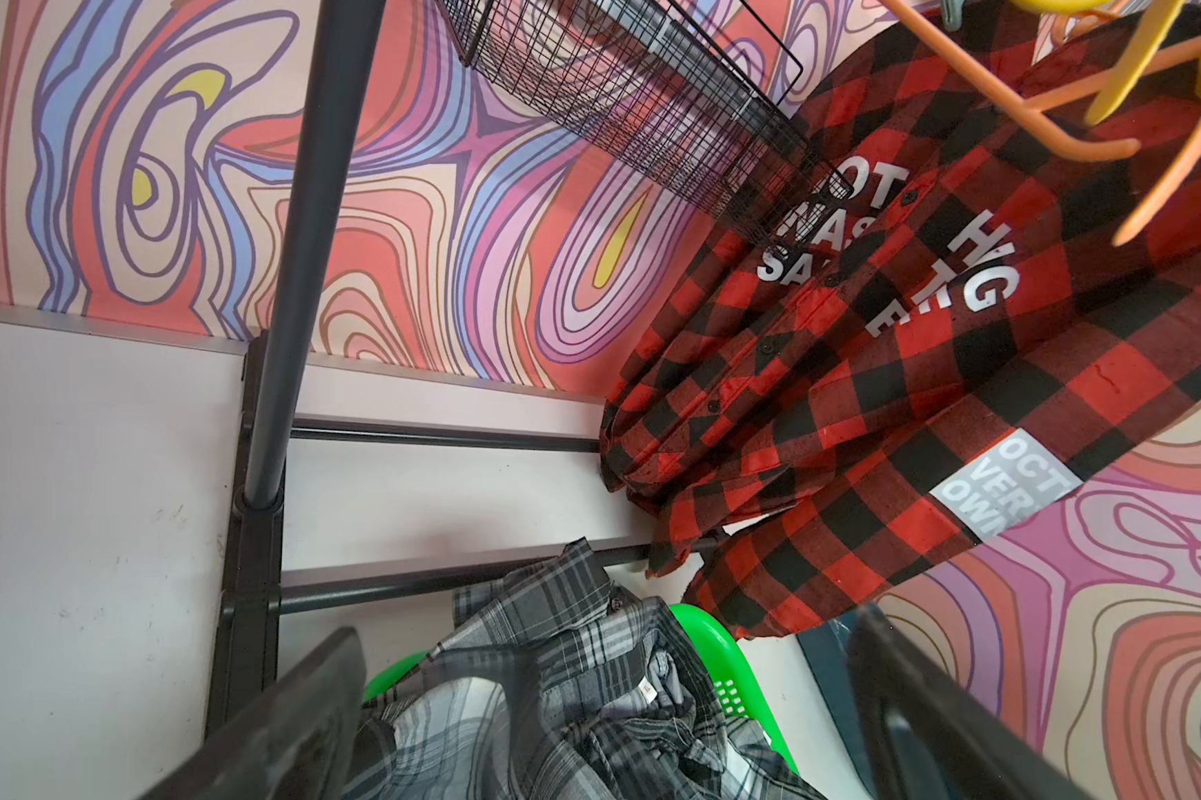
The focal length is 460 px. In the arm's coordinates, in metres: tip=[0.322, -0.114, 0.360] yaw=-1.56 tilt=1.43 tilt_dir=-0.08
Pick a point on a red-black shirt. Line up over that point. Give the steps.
Red-black shirt: pixel (926, 357)
Spot straight below the gripper: below the image
Offset right in the image ≈ 0.287 m
Offset up in the image ≈ 0.268 m
Image right, in the arm's axes = (cos(yaw), sin(yaw)) = (cos(-1.56), sin(-1.56)) = (0.011, -1.000)
Image up, in the arm's axes = (-sin(yaw), cos(yaw)) = (1.000, 0.011)
Move = offset right × image right + offset up × image up = 0.287 × (0.011, -1.000) + 0.268 × (1.000, 0.011) = (0.271, -0.284) m
Goal = tip + move = (0.322, -0.114) + (0.271, -0.284) = (0.593, -0.398) m
Length of the move = √(0.271² + (-0.284)²) = 0.393 m
Lined up before moving (within 0.02 m)? 0.393 ≥ 0.02, so no
